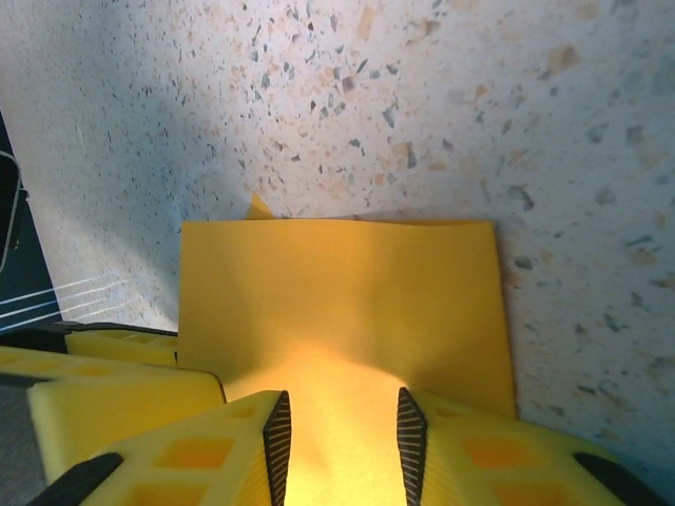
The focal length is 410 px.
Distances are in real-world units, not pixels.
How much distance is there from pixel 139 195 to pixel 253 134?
0.108 metres

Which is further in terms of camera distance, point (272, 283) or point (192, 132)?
point (192, 132)

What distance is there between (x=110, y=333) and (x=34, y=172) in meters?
0.379

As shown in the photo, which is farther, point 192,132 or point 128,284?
point 128,284

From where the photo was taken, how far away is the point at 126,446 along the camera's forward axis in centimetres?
6.5

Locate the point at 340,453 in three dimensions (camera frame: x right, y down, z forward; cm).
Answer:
(0.0, 5.2, 10.9)

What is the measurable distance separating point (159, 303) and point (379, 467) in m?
0.157

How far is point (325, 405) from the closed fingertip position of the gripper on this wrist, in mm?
16

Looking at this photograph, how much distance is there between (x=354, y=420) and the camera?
10.3 centimetres

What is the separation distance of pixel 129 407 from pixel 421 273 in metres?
0.071

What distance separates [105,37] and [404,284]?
6.85 inches

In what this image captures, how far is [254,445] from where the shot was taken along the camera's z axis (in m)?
0.066

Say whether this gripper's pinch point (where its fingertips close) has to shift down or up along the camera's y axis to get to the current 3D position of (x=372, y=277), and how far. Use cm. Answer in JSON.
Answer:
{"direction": "up", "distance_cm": 3.0}

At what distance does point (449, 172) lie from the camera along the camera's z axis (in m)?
0.072

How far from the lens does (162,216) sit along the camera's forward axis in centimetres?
17.8

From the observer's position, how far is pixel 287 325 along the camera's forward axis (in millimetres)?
111

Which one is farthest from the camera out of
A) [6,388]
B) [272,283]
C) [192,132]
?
[192,132]

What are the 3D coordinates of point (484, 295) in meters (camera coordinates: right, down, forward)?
(0.025, 0.007, 0.072)

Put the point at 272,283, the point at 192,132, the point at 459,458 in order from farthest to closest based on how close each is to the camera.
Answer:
the point at 192,132 > the point at 272,283 > the point at 459,458

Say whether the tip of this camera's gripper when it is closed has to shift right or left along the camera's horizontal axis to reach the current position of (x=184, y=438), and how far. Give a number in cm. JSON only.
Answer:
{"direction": "left", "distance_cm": 2.7}

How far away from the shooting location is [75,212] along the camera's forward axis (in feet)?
1.027

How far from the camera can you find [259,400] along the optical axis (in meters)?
0.082

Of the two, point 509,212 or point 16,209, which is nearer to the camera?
point 509,212

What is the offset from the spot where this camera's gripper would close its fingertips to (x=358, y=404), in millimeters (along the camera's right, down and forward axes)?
(3, 1, 8)

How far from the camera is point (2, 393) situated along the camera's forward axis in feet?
0.277

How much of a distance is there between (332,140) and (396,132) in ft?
0.058

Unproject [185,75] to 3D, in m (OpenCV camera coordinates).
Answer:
(-0.049, -0.058, 0.131)
